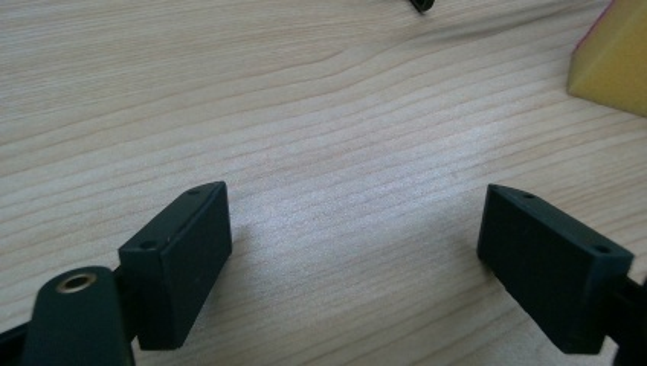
Input: What distance is there between the sponge at (614, 64) and the surface at (435, 166)? Give it in m. Return JSON.
Output: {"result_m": 0.075}
Input: Work out which of the sponge at (614, 64) and the surface at (220, 276) is closer to the camera. Return JSON.
Output: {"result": "surface at (220, 276)"}
Input: Judge whether the surface at (435, 166) lies more than 0.08 meters away from the camera. Return JSON.
Output: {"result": true}
